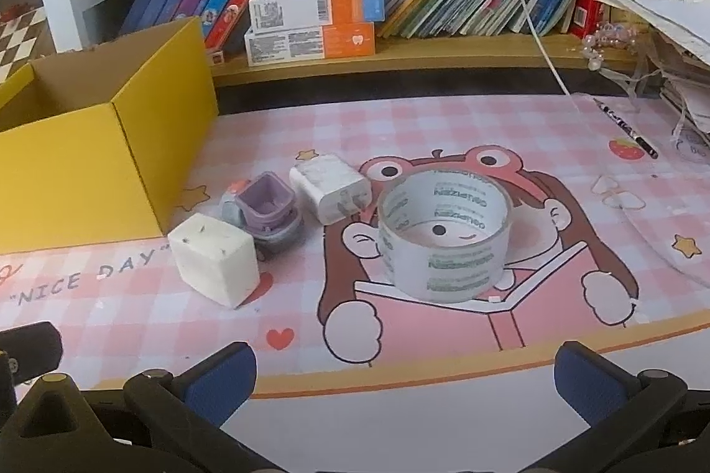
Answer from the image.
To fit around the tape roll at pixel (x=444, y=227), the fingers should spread 7.6 cm.
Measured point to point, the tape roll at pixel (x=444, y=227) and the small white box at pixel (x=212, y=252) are 16.2 cm apart.
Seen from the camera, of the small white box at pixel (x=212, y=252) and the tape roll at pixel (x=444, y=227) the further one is the tape roll.
